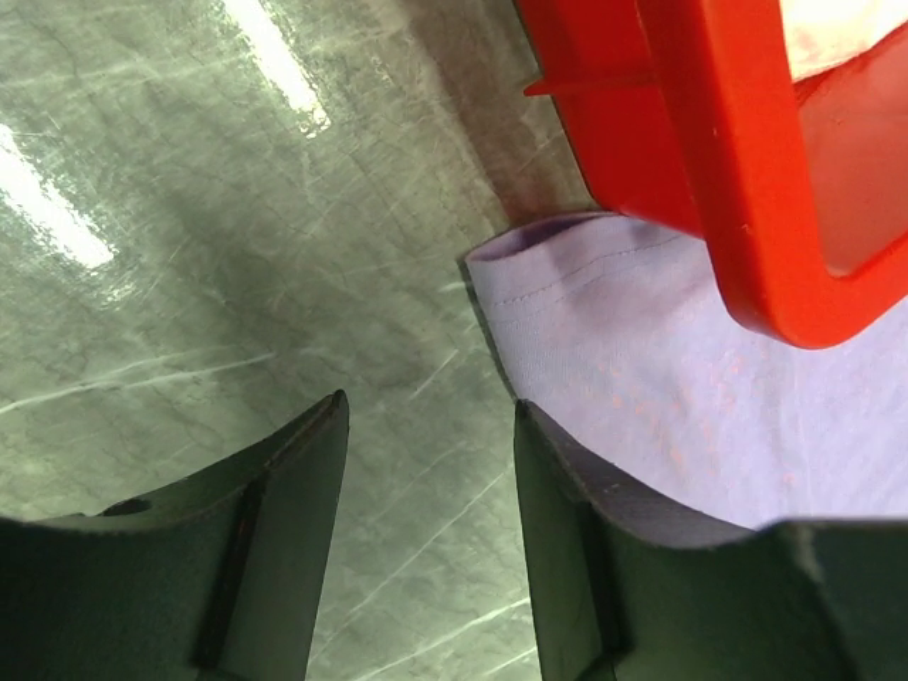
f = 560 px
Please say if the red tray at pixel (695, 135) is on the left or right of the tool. right
